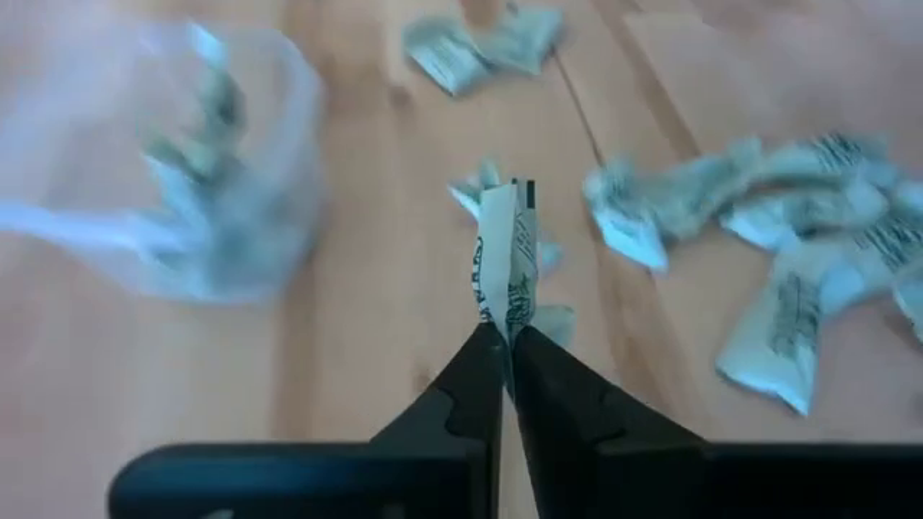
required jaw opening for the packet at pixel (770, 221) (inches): 0.7
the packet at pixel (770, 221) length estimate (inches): 2.1
